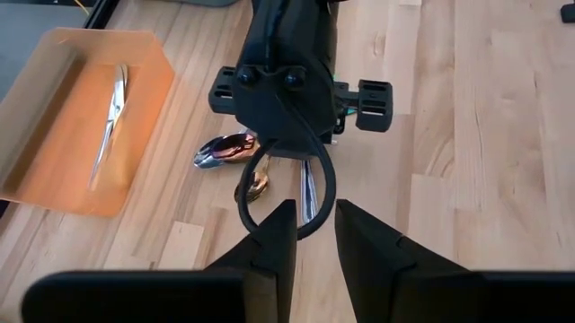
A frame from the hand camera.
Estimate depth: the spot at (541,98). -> 35.6 cm
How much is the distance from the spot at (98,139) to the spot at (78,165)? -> 4.5 cm
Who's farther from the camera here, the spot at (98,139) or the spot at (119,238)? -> the spot at (98,139)
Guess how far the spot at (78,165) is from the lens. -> 40.7 cm
